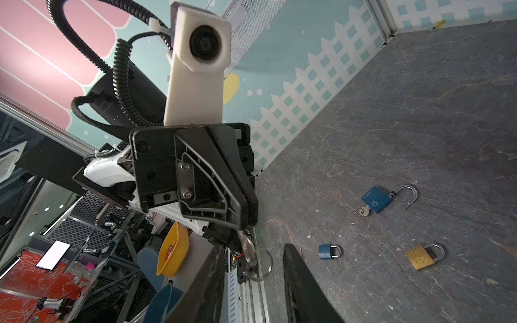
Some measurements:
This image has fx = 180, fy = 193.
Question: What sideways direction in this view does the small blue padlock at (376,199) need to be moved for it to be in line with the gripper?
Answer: Left.

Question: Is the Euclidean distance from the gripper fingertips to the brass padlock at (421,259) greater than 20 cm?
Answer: Yes.

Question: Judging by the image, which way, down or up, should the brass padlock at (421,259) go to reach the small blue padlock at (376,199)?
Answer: Up.

